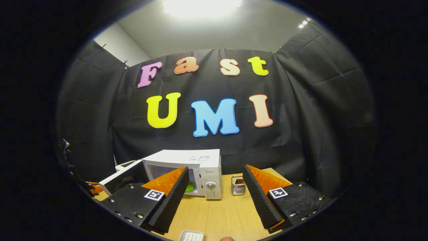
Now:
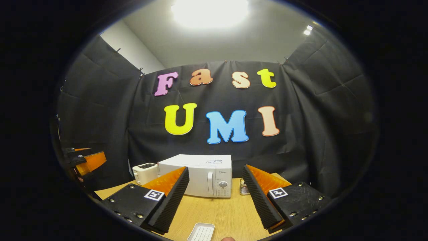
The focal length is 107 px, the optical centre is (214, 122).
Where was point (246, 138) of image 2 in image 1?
[236, 130]
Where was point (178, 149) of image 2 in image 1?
[161, 143]
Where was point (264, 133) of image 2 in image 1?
[256, 124]
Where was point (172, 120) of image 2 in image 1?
[154, 112]
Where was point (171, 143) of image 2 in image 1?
[154, 137]
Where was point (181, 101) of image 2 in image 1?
[164, 91]
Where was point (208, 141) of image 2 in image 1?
[194, 134]
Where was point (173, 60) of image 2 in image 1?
[160, 51]
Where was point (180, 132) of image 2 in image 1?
[163, 124]
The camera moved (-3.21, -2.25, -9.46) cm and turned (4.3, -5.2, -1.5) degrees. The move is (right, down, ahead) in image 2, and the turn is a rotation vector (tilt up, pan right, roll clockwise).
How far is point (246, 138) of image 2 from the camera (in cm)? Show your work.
Same point in image 1: (236, 130)
Lens distortion: small
Without the rotation = (236, 130) rotated by (-4.3, 5.2, 1.5) degrees = (246, 139)
Parallax in y = 139 - 138 = 1 px, too small to triangulate
Depth ≈ 86.2 cm
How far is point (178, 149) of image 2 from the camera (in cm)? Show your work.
Same point in image 1: (161, 143)
Lens distortion: too large to triangulate
Depth ≈ 88.2 cm
